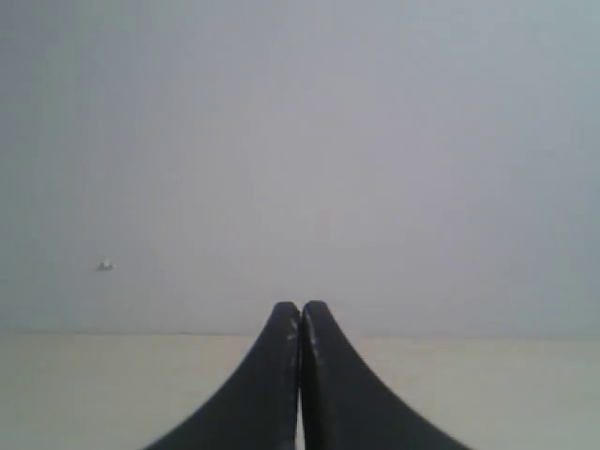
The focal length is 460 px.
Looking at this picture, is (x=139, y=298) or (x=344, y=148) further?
(x=139, y=298)

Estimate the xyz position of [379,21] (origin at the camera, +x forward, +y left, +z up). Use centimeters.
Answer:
(57.0, -9.9, 22.8)

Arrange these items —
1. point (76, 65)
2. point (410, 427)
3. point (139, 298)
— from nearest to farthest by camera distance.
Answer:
point (410, 427)
point (76, 65)
point (139, 298)

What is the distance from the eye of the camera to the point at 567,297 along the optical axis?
65.2 cm

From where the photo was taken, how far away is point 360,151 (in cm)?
62.8

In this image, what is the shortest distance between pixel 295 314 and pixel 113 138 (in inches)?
25.24

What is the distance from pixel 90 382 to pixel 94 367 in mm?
37

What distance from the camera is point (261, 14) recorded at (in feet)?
1.934

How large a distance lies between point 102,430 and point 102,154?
1.229 ft

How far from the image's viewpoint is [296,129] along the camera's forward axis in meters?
0.632

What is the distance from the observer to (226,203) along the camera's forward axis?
684 millimetres

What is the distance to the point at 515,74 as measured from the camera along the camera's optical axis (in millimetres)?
564

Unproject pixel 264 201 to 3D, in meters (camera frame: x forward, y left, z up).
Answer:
(0.674, 0.049, 0.009)

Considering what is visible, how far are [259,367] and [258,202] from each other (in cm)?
59.5

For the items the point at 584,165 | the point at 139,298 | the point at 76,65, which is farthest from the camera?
the point at 139,298

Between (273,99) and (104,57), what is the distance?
0.240 m

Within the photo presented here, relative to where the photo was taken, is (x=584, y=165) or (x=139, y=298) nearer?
(x=584, y=165)

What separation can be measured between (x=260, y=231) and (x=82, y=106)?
31.2 cm

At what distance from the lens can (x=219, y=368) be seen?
0.671 m

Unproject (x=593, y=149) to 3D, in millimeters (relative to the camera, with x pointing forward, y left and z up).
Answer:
(579, -366, 71)

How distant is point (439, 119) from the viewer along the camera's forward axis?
59.7 cm

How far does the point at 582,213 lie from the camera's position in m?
0.608

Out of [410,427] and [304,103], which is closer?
[410,427]
